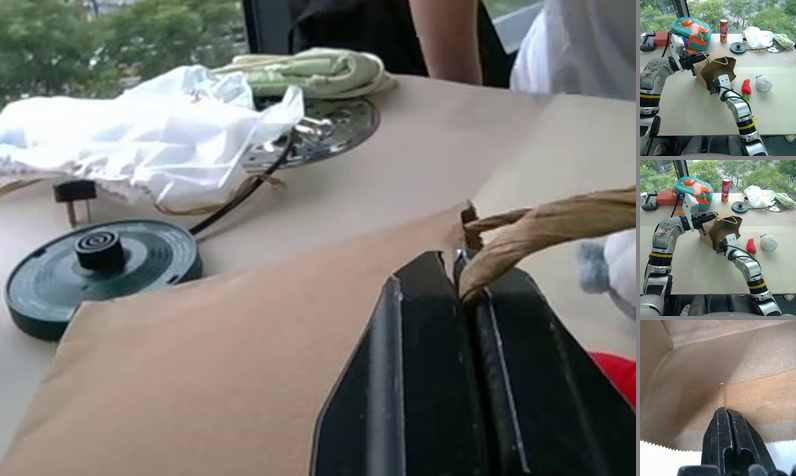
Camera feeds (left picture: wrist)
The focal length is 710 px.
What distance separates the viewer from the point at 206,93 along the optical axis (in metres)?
0.664

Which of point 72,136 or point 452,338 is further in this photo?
point 72,136

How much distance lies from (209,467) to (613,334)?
0.297 metres

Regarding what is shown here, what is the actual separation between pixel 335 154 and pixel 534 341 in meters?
0.553

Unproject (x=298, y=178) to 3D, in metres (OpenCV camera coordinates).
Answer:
(-0.015, -0.046, 0.579)

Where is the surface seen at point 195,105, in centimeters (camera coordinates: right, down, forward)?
(-10.4, -11.2, 62.1)

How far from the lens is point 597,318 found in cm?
38.0

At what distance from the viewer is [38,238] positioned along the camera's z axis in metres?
0.518

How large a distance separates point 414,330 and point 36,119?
2.073 feet

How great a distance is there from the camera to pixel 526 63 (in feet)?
2.802

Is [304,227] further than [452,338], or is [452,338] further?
[304,227]

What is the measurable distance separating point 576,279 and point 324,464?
383mm

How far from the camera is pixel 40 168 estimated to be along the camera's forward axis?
22.90 inches

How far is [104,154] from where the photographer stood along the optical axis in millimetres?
574

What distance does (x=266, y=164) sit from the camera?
0.566 metres

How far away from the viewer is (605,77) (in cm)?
79.1

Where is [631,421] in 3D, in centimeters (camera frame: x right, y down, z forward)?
(2.9, 1.7, 6.2)

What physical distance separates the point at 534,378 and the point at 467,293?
0.014 metres

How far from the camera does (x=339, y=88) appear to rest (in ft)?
2.400
